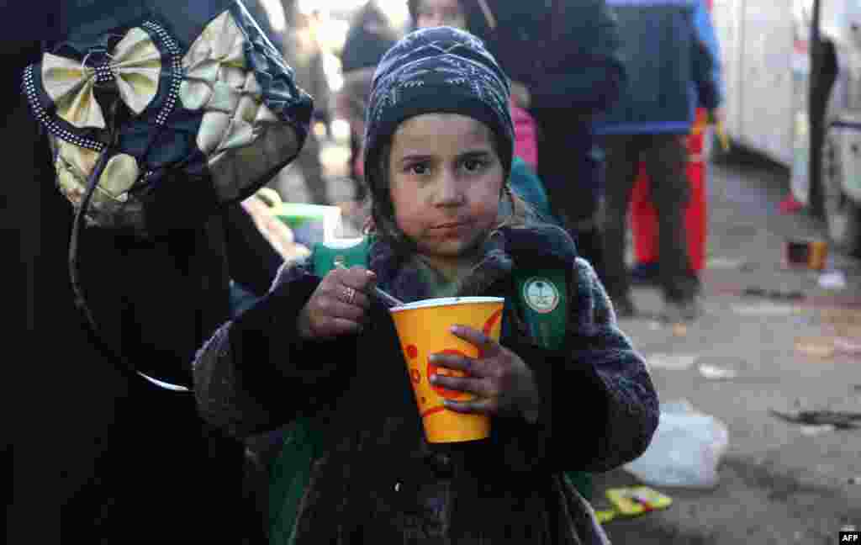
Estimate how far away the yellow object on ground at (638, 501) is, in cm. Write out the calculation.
Endpoints: (608, 502), (671, 498)
True size ≈ 20.7 cm
Size in pixels = √((671 − 608)² + (502 − 498)²) = 63 px
Focal length ≈ 1090 px
Distance = focal length × true size ÷ size in pixels = 1090 × 20.7 ÷ 63 = 358.1 cm
